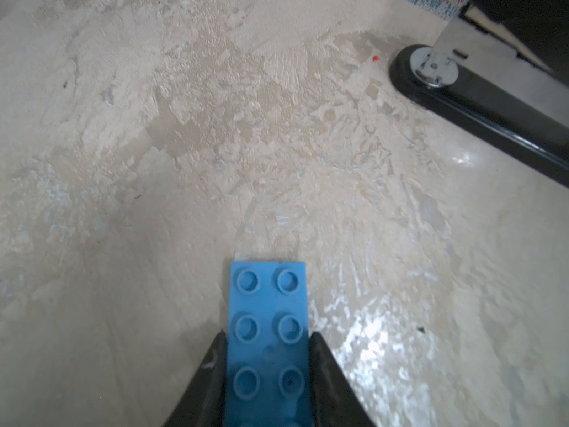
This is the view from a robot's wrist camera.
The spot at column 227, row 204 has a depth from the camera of 4.6 inches.
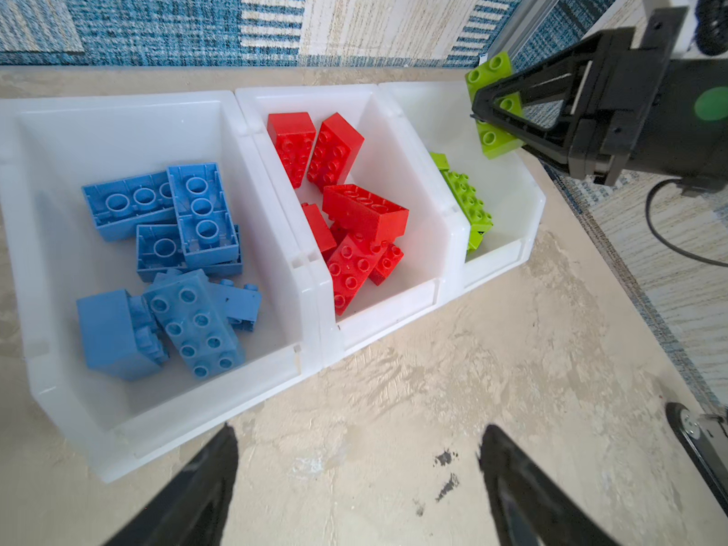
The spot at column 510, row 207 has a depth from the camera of 12.3 inches.
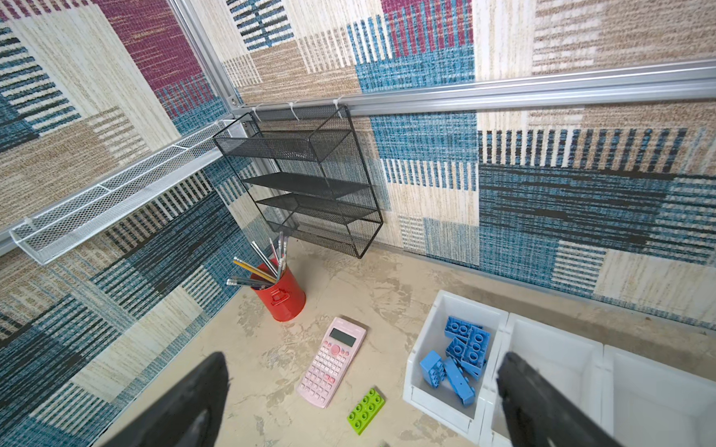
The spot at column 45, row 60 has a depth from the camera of 19.6 inches.
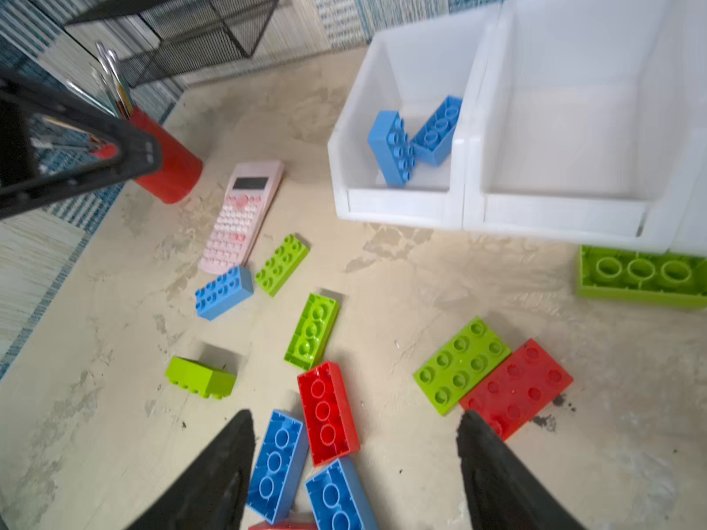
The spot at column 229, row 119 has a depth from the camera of 21.0 inches.
